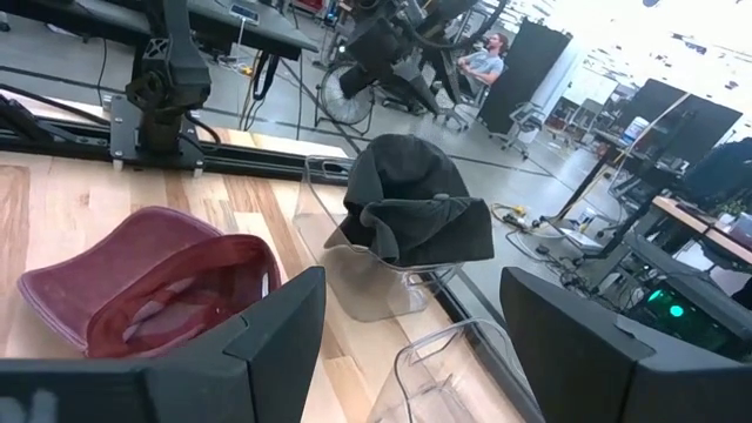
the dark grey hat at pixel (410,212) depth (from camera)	42.8 cm
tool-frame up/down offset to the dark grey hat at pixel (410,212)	down: 9.3 cm
